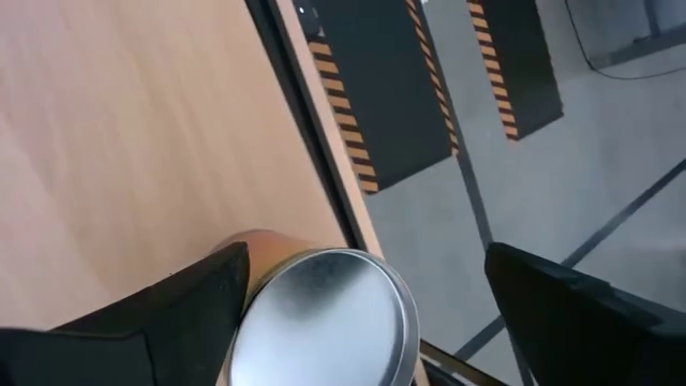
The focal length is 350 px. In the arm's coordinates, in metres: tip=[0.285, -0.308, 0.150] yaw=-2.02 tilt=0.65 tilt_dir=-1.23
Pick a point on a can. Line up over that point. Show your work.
Can: at (322, 316)
Where the gripper would land: (339, 248)
Gap right in the image ~ -0.006 m
Gap up in the image ~ -0.025 m
Image right, in the arm's axes = (cos(yaw), sin(yaw)) = (cos(-2.02), sin(-2.02)) = (-0.434, -0.901)
Image up, in the arm's axes = (-sin(yaw), cos(yaw)) = (0.901, -0.434)
Move = gap right * image right + gap up * image up = -0.006 * (-0.434, -0.901) + (-0.025) * (0.901, -0.434) = (-0.020, 0.016) m
Goal = tip + move = (0.285, -0.308) + (-0.020, 0.016) = (0.265, -0.292) m
Distance to move = sqrt((-0.020)**2 + 0.016**2) = 0.026 m
Lined up before the move (within 0.02 m)? 0.026 >= 0.02, so no
